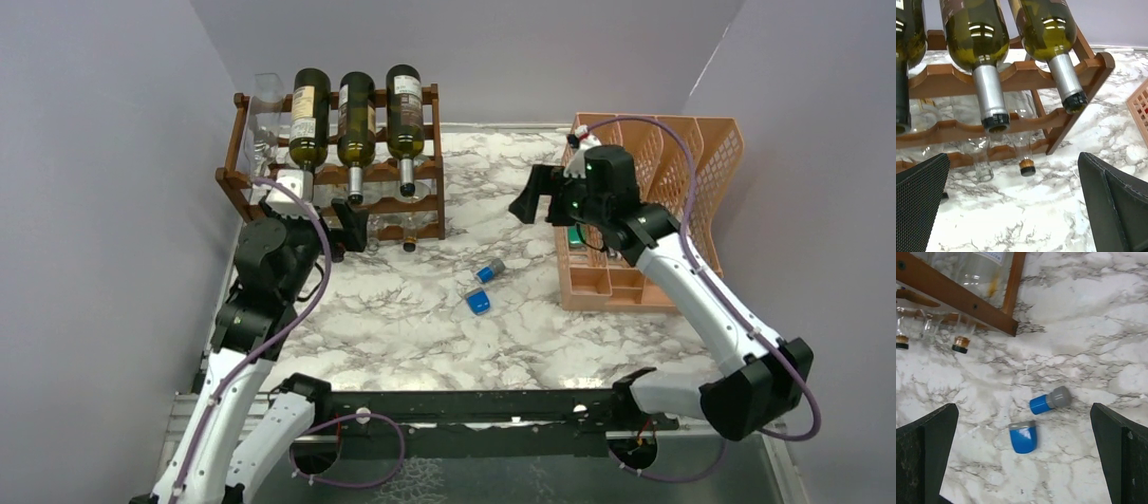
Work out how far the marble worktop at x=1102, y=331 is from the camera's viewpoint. 356 mm
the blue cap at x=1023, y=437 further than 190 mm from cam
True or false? true
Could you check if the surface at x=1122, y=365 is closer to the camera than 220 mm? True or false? false
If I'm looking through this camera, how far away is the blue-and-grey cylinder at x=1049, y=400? 359 mm
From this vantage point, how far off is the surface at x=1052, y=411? 385 mm
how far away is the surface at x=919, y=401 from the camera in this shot 529 mm
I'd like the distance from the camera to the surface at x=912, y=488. 96 mm
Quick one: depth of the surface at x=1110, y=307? 354 mm
